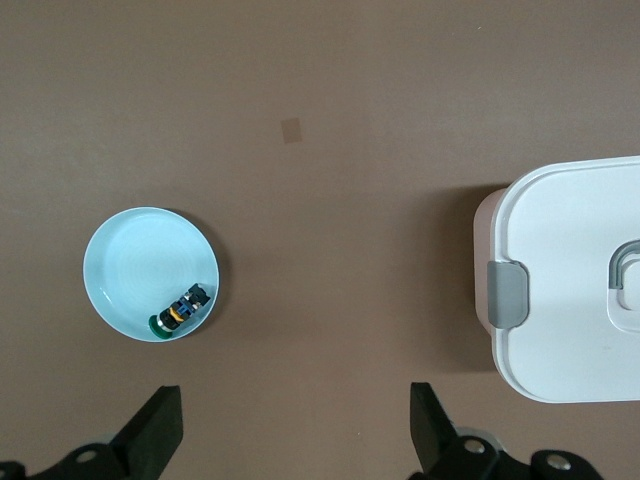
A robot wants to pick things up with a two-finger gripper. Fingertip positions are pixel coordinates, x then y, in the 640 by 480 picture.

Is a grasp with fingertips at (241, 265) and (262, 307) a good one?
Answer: No

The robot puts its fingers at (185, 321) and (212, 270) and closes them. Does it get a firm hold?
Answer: No

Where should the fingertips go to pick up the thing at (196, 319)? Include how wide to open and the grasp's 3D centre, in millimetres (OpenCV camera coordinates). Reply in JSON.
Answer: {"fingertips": [[165, 299], [186, 340]], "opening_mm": 64, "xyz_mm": [-204, 105, 535]}

